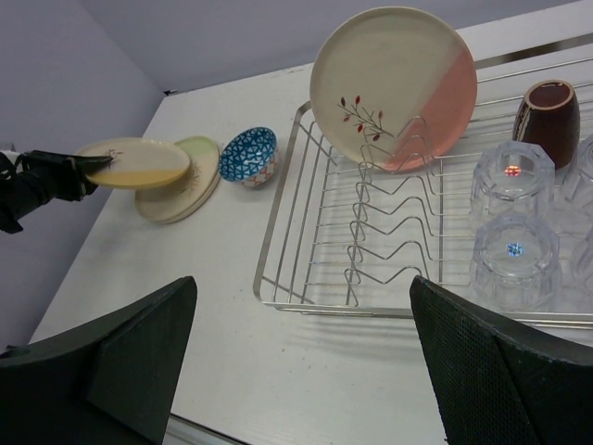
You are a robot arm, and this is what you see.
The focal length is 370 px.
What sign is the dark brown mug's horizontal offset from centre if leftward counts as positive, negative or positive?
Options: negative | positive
negative
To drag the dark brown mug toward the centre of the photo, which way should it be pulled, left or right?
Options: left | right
left
